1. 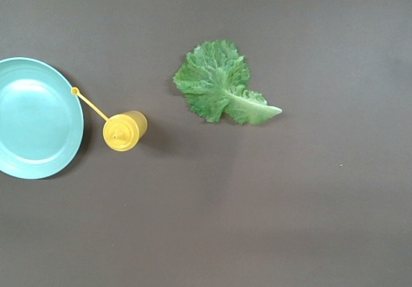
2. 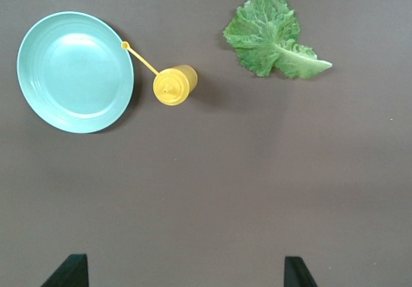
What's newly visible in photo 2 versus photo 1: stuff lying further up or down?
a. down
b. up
a

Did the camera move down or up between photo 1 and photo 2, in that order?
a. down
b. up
a

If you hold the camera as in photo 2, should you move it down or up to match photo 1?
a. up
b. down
a

